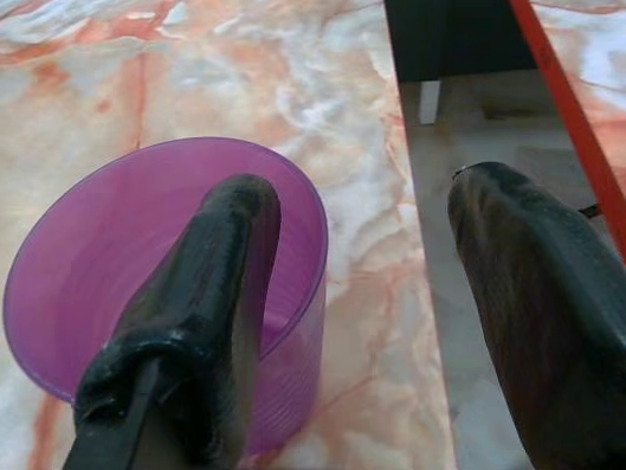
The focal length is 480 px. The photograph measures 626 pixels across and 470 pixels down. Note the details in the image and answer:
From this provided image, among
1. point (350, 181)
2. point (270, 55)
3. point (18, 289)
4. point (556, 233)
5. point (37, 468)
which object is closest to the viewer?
point (556, 233)

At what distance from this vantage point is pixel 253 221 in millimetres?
76

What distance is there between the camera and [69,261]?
0.130 meters

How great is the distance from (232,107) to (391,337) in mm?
164

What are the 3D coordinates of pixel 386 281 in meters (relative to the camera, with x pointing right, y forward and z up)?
(0.028, 0.183, -0.017)

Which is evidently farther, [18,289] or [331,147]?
[331,147]

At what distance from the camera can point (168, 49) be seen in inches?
12.79

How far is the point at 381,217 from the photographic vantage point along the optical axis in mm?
203

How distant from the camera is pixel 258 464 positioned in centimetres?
14.6

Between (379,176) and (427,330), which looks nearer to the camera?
(427,330)

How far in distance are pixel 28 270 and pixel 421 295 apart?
127mm

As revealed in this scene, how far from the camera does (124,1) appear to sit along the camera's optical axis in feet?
1.290

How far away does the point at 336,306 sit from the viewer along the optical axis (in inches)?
7.02

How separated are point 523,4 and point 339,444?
30.4 cm

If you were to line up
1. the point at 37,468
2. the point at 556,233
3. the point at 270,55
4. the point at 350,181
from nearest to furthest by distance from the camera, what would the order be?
the point at 556,233 → the point at 37,468 → the point at 350,181 → the point at 270,55

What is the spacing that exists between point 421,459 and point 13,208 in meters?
0.218

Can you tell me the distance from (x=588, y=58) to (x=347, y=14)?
0.500 ft

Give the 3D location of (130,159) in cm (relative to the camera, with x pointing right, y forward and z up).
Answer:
(-5.3, 13.7, 2.2)

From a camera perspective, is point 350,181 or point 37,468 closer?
point 37,468

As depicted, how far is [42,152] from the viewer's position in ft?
0.862

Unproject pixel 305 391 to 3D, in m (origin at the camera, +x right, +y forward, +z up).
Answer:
(-0.002, 0.143, -0.047)

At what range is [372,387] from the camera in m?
0.157

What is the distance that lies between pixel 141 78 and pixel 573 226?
11.61 inches
